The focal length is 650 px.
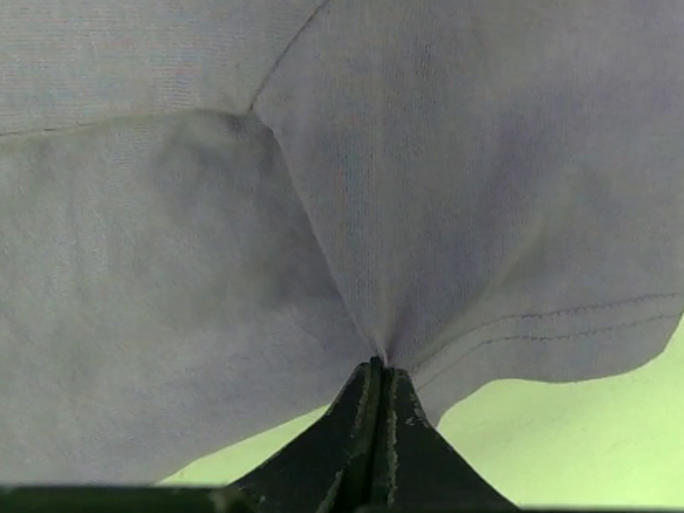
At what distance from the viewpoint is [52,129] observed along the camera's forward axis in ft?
0.439

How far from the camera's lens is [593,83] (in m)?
0.154

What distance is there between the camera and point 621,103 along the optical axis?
0.157 metres

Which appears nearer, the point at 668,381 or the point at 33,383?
the point at 33,383

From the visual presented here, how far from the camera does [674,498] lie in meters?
0.278

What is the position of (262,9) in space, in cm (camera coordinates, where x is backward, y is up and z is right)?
(-13.2, 4.8, -1.5)

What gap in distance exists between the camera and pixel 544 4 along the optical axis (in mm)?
145

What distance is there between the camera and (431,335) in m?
0.162

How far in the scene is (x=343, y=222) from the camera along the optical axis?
0.500 feet

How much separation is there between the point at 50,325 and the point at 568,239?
13.0 cm

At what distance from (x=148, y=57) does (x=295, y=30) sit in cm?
2.9

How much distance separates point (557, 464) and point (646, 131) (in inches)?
5.46

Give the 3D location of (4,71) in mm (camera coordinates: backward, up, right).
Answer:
(-126, 33, -61)

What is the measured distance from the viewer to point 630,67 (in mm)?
154

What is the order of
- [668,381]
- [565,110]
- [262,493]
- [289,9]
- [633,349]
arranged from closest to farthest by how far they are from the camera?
[262,493] < [289,9] < [565,110] < [633,349] < [668,381]

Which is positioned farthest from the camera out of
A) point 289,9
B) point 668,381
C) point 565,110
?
point 668,381

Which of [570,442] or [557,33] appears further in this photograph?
[570,442]

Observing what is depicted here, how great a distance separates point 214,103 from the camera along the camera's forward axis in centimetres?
13.9

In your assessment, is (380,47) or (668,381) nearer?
(380,47)

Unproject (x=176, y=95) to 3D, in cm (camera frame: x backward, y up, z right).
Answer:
(-13.5, 3.2, -3.2)

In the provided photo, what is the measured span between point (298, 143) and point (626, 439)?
0.186 metres

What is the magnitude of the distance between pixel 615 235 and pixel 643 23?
5.3 cm

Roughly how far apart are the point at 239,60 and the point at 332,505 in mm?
95
